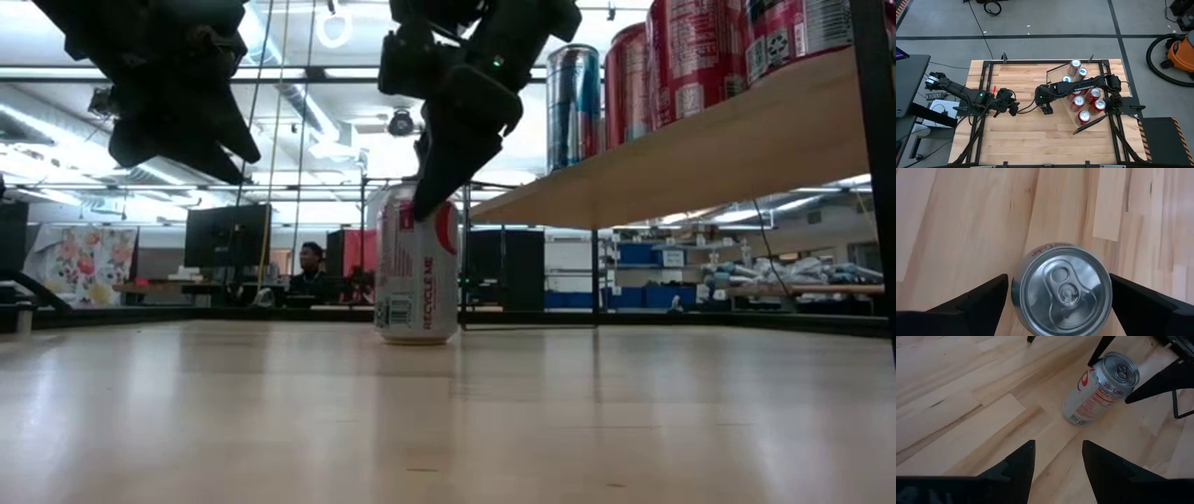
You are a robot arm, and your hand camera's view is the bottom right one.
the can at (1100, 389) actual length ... 128 millimeters
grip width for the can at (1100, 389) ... 55 millimeters
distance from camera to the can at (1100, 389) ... 186 millimeters
